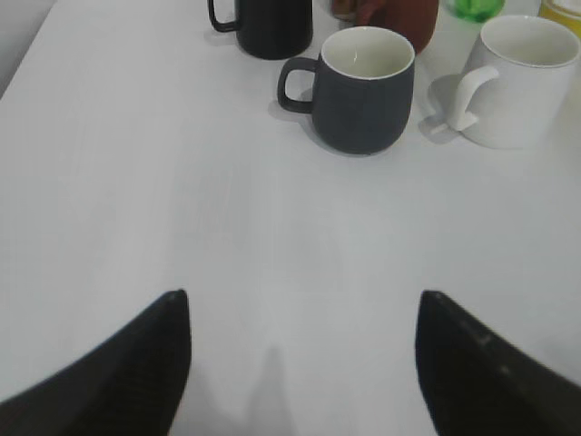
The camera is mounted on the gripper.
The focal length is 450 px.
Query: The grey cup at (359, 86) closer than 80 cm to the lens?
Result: Yes.
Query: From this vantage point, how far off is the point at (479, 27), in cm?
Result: 55.1 cm.
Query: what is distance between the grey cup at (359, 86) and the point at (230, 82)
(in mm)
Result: 185 mm.
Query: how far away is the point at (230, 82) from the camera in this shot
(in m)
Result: 0.483 m.
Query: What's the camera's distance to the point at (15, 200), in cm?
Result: 37.5 cm.
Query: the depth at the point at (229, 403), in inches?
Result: 10.5 in.
